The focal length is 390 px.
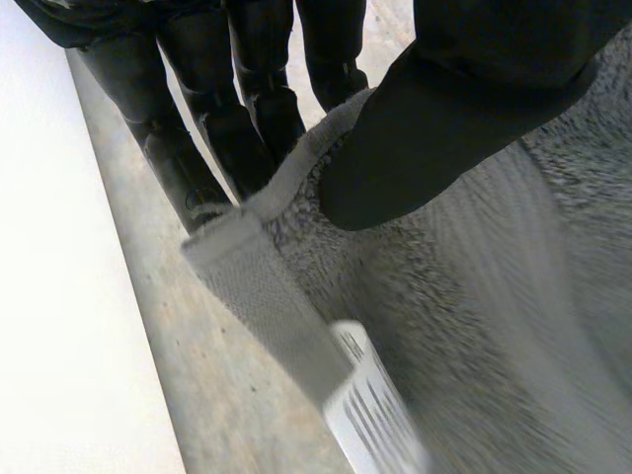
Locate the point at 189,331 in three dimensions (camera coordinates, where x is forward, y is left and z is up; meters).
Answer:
(0.546, 0.181, -0.129)

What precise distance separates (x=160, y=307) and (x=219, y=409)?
0.167 meters

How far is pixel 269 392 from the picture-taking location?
51.1 centimetres

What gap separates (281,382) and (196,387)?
12.2 cm

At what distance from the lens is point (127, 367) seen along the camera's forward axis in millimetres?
496

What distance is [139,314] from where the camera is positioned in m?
0.562

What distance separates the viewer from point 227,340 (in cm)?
53.5

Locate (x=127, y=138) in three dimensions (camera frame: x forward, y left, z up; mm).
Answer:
(623, 306, 164)

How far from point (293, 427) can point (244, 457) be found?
0.077 metres

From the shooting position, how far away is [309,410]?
49.5 cm

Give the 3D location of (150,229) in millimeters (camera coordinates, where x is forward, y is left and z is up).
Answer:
(587, 252, 16)

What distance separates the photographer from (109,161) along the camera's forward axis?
621 mm

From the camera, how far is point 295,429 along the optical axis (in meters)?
0.495

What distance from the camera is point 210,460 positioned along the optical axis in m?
0.507

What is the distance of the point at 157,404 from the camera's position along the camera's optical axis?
1.705ft
